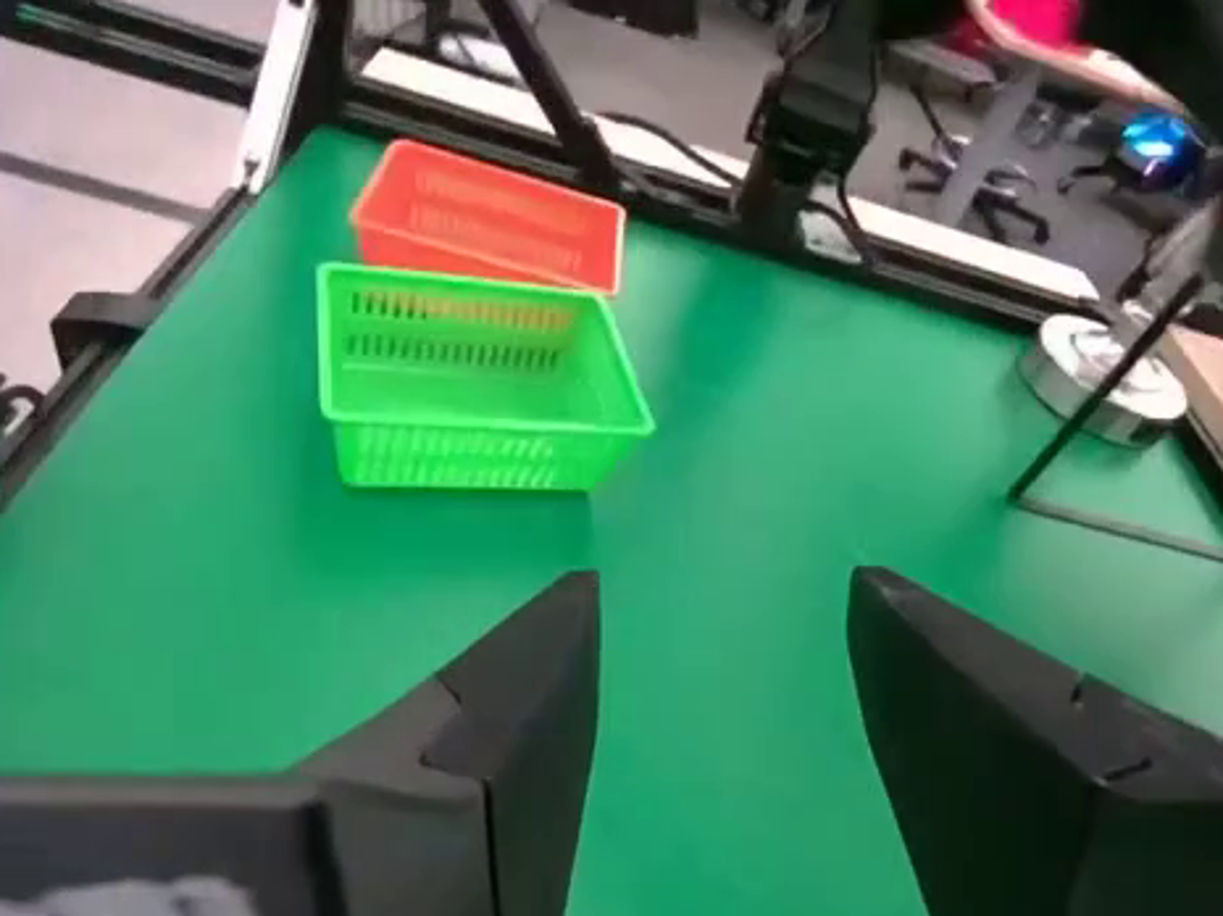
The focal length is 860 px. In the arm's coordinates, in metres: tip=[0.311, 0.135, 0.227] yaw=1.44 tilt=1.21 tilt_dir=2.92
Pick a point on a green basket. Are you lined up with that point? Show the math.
Green basket: at (482, 396)
Where the gripper would land if lowered straight down: below the image
Gap right in the image ≈ -0.049 m
Gap up in the image ≈ 0.306 m
Image right, in the arm's axes = (cos(yaw), sin(yaw)) = (cos(1.44), sin(1.44)) = (0.130, 0.991)
Image up, in the arm's axes = (-sin(yaw), cos(yaw)) = (-0.991, 0.130)
Move = gap right × image right + gap up × image up = -0.049 × (0.130, 0.991) + 0.306 × (-0.991, 0.130) = (-0.310, -0.009) m
Goal = tip + move = (0.311, 0.135) + (-0.310, -0.009) = (0.001, 0.126) m
Distance to move = √((-0.310)² + (-0.009)²) = 0.310 m
Lined up (within 0.02 m)? 0.310 ≥ 0.02, so no
